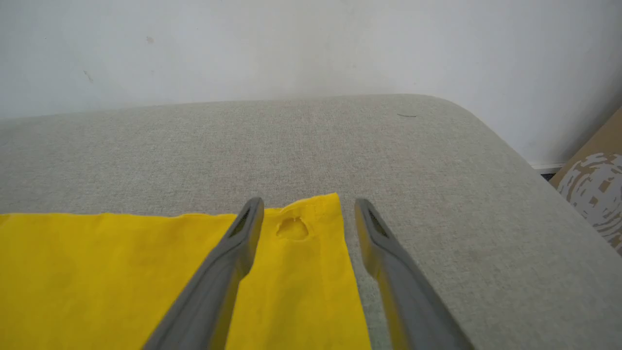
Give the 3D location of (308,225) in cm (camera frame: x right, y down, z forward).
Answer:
(-0.1, 3.2, 14.7)

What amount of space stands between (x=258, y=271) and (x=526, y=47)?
55.8 cm

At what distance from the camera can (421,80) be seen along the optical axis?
42.9cm

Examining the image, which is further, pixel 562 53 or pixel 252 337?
pixel 562 53

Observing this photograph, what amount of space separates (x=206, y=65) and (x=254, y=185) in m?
0.30

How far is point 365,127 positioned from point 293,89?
22.0 centimetres

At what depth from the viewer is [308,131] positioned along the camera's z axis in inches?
9.42

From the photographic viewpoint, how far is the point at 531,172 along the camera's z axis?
8.76 inches

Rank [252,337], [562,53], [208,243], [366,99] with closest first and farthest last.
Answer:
[252,337], [208,243], [366,99], [562,53]

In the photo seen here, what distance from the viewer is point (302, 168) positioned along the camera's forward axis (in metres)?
0.20

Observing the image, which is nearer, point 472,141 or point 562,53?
point 472,141

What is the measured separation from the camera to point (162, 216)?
155mm

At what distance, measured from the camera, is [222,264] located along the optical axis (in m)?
0.07

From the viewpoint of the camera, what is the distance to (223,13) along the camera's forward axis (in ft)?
1.10

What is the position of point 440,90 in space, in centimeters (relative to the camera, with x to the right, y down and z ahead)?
(24.5, -15.7, 44.5)

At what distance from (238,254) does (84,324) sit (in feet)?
0.33

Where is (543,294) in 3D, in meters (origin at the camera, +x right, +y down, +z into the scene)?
(0.136, 0.070, 0.132)

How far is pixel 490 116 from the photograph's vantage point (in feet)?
1.63

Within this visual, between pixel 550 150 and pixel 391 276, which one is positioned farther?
pixel 550 150

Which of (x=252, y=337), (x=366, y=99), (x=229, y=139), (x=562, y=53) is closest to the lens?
(x=252, y=337)

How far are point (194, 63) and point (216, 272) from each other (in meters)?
0.41

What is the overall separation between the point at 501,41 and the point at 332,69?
0.29 m

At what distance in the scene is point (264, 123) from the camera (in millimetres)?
253
